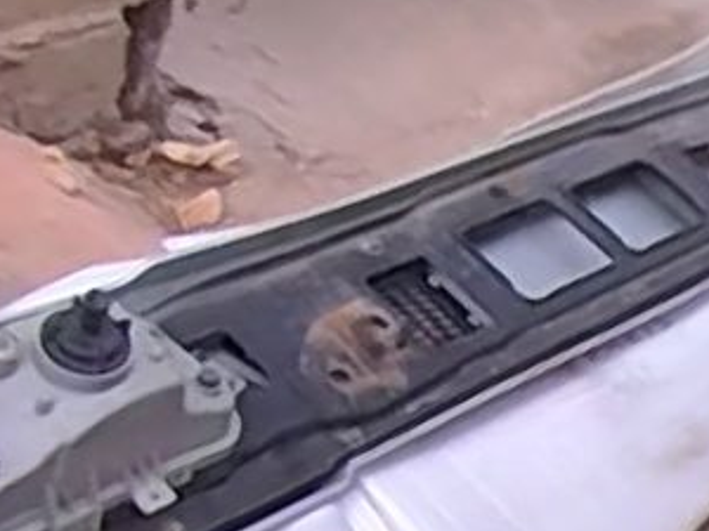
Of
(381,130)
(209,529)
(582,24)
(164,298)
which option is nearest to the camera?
(209,529)

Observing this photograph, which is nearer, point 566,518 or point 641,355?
point 566,518

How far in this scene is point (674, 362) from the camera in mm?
1599

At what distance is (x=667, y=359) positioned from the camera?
159.5 centimetres

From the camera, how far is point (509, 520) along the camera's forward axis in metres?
1.354

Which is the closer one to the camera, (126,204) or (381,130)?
(126,204)

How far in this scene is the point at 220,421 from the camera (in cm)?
118.5

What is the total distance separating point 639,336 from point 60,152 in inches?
26.66

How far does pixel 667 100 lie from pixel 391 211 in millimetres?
480

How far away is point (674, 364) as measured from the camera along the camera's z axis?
1.595m

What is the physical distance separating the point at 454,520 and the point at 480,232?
427mm

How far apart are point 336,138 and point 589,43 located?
53.4 cm

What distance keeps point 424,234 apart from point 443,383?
214 mm

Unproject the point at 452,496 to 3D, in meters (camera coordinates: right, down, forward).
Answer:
(0.088, 0.208, 1.347)

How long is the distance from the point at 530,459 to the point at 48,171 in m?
0.603

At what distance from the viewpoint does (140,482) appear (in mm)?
1130

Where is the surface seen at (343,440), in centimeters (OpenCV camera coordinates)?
(-0.9, 15.4, 132.2)

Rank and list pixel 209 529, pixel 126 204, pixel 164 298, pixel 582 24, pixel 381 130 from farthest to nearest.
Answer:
pixel 582 24
pixel 381 130
pixel 126 204
pixel 164 298
pixel 209 529

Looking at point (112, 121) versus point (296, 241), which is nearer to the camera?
point (296, 241)

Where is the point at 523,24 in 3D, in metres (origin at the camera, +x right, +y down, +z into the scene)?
(0.250, -0.356, 2.252)

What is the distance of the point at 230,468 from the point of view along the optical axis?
1247mm

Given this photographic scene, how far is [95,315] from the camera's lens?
3.496 feet

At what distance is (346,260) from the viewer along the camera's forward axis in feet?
4.887
